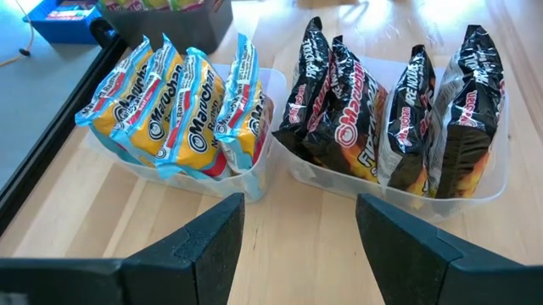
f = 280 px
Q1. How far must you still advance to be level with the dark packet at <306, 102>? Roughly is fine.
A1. 14 centimeters from the fingertips.

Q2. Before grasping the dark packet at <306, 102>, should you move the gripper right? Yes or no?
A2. Yes.

